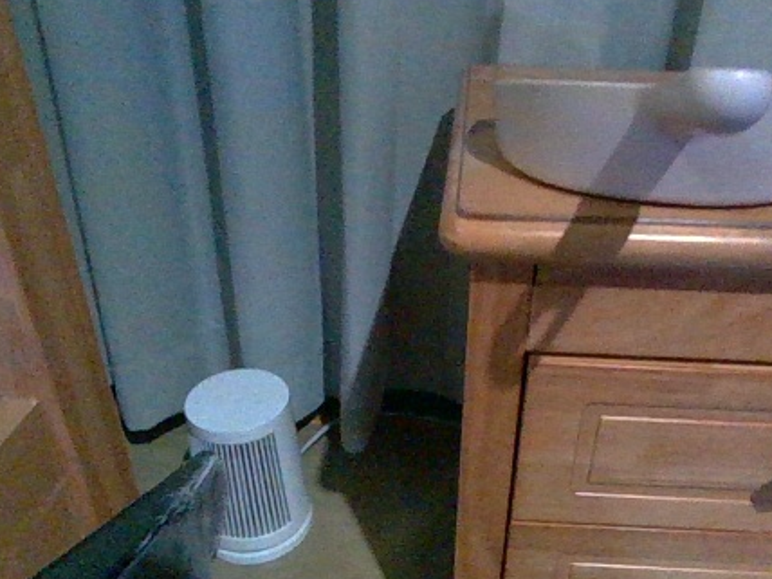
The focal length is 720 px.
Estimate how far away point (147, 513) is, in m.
0.09
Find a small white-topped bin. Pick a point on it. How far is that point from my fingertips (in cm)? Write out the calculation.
Where the fingertips would meet: pixel (509, 484), depth ≈ 10.2 cm
Small white-topped bin: pixel (237, 412), depth ≈ 74.9 cm
Ahead = object depth - fingertip depth = 74.9 - 10.2 = 64.7 cm
Right of the fingertips ≈ -22.6 cm
Down from the fingertips ≈ 6.1 cm
Straight-line distance = sqrt(ahead^2 + right^2 + down^2) = sqrt(64.7^2 + (-22.6)^2 + 6.1^2) = 68.8 cm
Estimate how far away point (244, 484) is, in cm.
76.4
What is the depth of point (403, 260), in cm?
84.2
